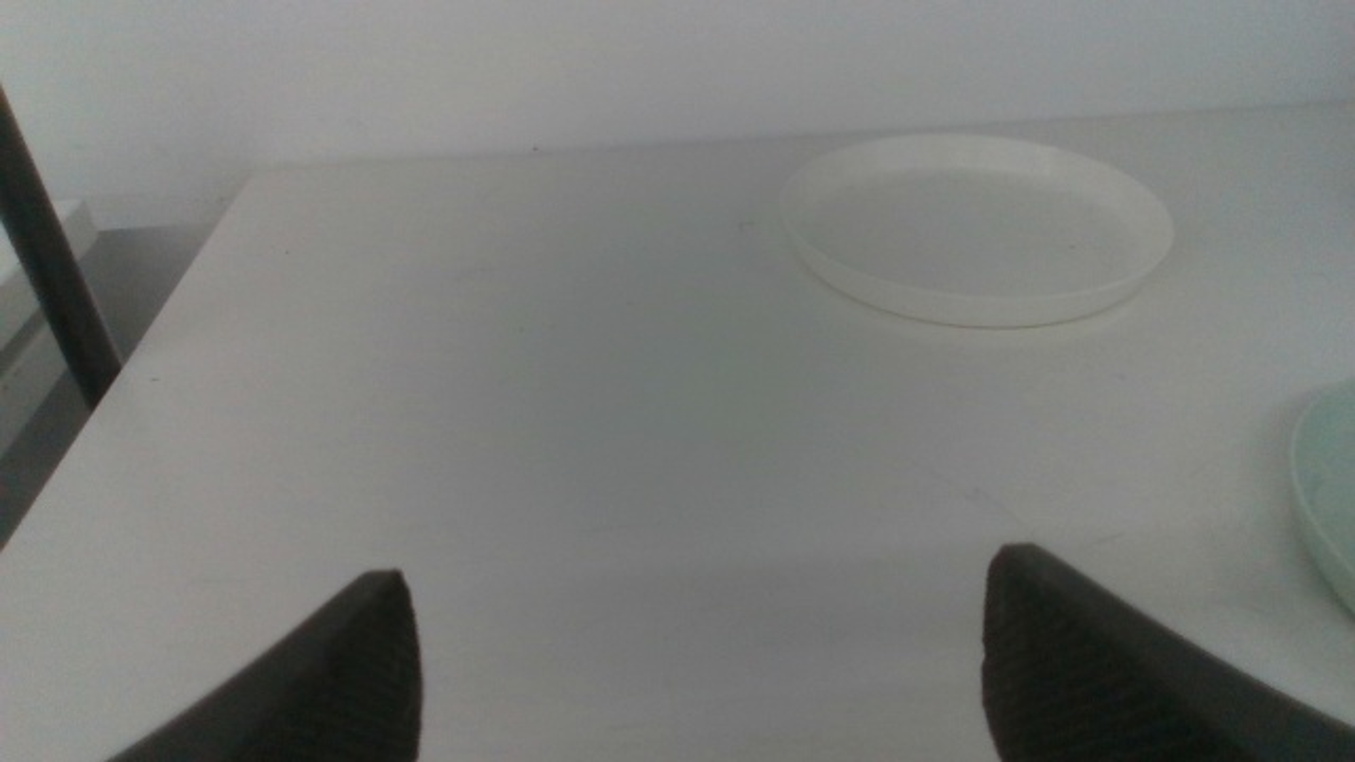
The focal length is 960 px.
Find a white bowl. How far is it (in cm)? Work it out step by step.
Location: (974, 227)
Edge pixels: (777, 216), (1172, 246)
Size in pixels = √((1172 − 777)² + (246 − 216)²) = 396 px
Real size ≈ 19.2 cm
Distance = focal length × real size ÷ size in pixels = 960 × 19.2 ÷ 396 = 46.5 cm
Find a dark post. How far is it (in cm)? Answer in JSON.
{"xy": [53, 255], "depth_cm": 38.7}
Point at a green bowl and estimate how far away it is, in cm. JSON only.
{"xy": [1332, 509], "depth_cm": 32.8}
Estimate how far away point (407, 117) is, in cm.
60.0
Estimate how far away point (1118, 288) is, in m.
0.44
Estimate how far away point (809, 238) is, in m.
0.51
